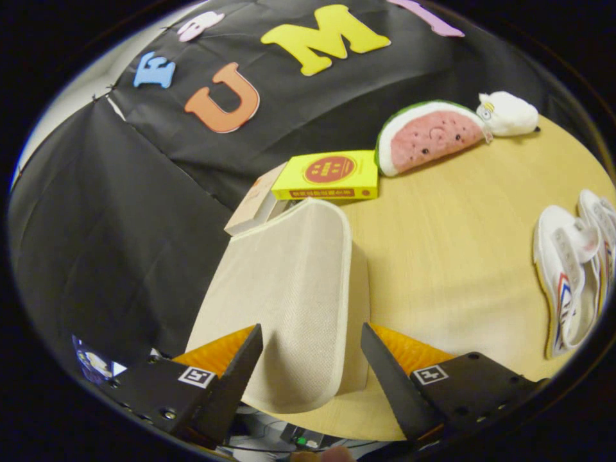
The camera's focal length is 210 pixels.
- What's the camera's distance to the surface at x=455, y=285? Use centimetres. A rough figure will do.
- 22 centimetres.
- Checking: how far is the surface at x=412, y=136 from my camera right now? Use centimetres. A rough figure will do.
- 35 centimetres.
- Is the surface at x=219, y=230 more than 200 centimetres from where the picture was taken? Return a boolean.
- False
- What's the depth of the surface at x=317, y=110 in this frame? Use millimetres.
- 608 millimetres.
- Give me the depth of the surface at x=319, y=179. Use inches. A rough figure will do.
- 19 inches.
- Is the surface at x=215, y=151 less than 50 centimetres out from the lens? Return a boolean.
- False
